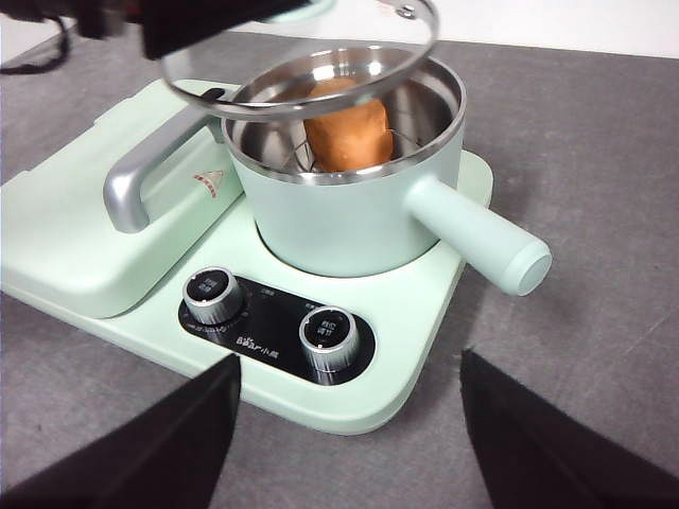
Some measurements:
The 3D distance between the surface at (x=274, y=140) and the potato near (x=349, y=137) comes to 79 millimetres.
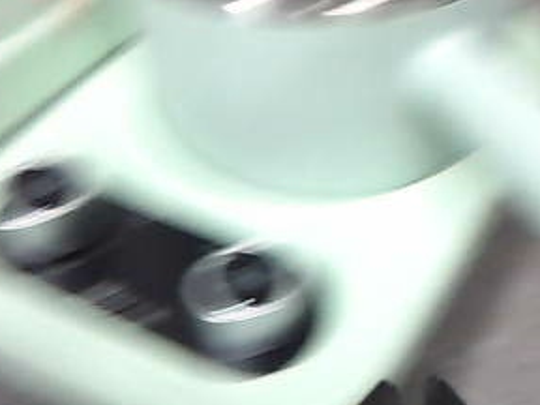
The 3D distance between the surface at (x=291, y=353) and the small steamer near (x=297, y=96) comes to 87 millimetres.
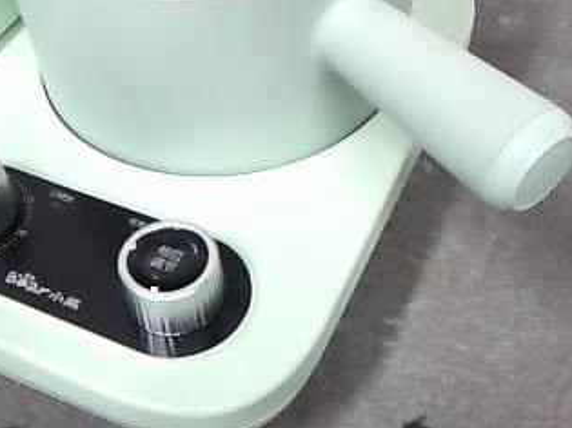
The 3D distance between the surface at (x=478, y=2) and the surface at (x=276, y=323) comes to 268 millimetres.
